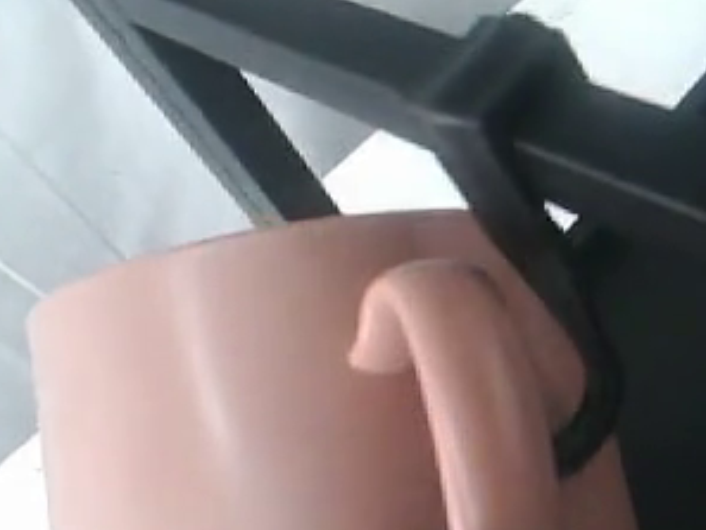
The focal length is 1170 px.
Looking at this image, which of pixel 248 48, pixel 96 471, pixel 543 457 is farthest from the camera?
pixel 248 48

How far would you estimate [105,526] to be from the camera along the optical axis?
0.407 feet

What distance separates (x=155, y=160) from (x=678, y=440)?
527mm

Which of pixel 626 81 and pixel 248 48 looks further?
pixel 626 81

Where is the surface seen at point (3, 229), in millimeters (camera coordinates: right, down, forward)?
(-196, -19, 703)

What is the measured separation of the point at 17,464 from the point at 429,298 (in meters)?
0.584

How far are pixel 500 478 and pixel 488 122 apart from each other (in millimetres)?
38

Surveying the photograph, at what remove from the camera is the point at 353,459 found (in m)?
0.113

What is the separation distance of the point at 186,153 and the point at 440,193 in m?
0.186

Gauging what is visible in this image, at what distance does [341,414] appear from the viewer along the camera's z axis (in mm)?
114

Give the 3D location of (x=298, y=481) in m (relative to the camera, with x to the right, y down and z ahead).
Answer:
(-0.005, 0.021, 0.113)

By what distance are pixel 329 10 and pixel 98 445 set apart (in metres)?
0.058

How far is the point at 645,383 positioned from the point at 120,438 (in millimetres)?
168

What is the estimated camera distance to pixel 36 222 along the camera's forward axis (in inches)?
28.00

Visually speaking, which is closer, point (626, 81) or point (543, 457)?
point (543, 457)

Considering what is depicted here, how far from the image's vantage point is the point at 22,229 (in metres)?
0.709

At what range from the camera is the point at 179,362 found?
12.0cm

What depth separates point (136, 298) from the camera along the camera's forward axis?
12.5cm

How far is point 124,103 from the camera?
70.4cm

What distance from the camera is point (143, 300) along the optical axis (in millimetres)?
124

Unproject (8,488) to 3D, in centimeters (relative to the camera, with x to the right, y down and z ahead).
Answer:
(-17.9, 11.8, 64.1)

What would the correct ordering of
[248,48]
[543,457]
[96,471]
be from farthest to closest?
[248,48] → [96,471] → [543,457]
